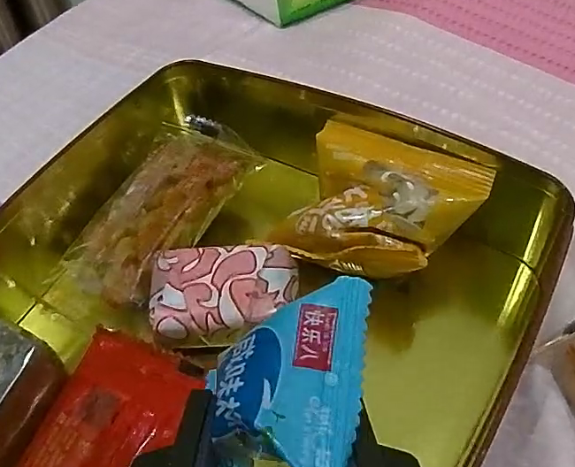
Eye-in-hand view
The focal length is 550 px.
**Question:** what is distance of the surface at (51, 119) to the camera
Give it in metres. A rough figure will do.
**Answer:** 0.30 m

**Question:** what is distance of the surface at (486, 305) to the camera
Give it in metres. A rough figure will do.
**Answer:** 0.19 m

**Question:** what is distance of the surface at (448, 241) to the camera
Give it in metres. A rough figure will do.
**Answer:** 0.21 m

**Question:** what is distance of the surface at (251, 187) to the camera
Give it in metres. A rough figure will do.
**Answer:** 0.24 m

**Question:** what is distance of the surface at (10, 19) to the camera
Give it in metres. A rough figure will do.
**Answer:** 0.85 m

